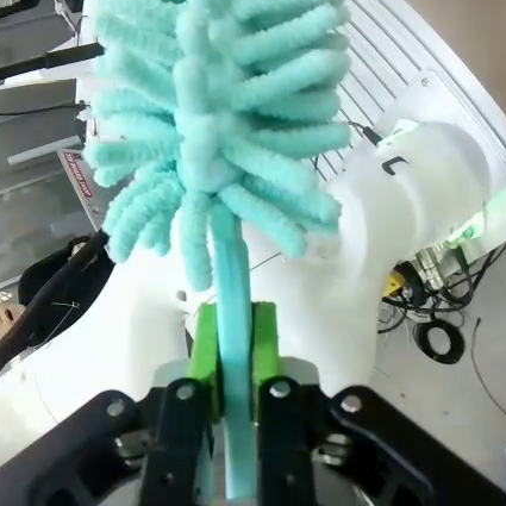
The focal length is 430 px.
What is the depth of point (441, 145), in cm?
44.4
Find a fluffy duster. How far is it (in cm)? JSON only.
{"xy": [213, 91], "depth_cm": 9.9}
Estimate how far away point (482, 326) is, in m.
1.329
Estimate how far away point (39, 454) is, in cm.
8.2
